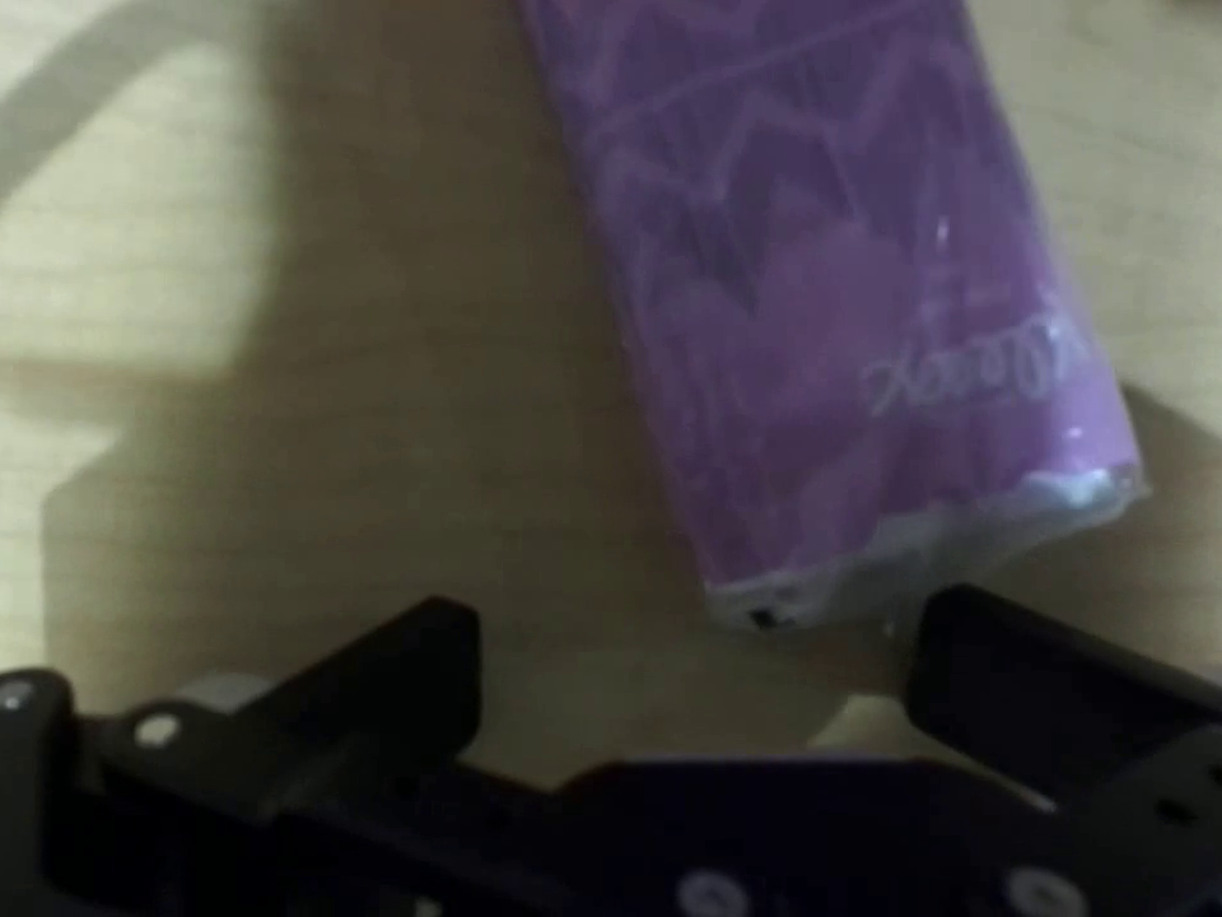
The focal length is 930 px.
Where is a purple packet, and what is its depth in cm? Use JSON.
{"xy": [885, 412], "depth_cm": 11.3}
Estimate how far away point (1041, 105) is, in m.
0.14
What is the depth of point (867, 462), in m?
0.11
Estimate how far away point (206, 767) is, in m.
0.10
